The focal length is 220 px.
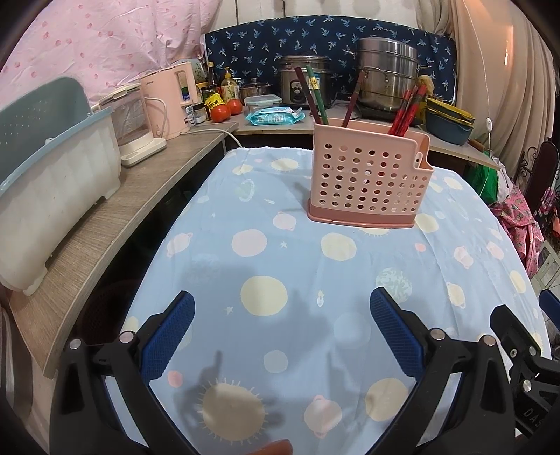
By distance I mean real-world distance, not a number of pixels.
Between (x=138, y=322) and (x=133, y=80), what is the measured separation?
2.770ft

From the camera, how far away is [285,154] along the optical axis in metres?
0.504

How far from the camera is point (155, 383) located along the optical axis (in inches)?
5.97

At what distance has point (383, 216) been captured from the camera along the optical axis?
0.305 m

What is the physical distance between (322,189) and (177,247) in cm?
22.8

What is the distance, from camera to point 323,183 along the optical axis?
0.969 ft

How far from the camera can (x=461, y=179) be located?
447 millimetres

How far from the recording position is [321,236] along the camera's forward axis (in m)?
0.301

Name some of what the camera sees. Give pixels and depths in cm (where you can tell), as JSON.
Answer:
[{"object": "wooden counter", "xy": [115, 224], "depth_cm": 27.7}, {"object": "pink kettle", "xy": [168, 101], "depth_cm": 52.2}, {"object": "blue planet-print cloth", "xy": [280, 266], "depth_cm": 26.6}, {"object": "pink perforated utensil holder", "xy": [368, 180], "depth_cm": 27.3}, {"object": "white-and-teal bin", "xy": [45, 182]}]

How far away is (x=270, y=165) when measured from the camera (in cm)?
46.2

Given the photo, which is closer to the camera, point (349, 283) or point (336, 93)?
point (349, 283)

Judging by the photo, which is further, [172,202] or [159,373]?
[172,202]

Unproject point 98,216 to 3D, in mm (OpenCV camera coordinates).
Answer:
(-344, -21, 299)

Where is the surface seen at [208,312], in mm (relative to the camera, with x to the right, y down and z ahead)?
(-82, 96, 221)

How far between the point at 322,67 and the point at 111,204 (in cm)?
93.0

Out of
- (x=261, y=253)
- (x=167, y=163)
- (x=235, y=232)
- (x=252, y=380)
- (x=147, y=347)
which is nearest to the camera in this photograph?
(x=147, y=347)

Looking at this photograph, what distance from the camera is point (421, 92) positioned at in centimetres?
22.2

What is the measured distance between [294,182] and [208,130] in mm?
356
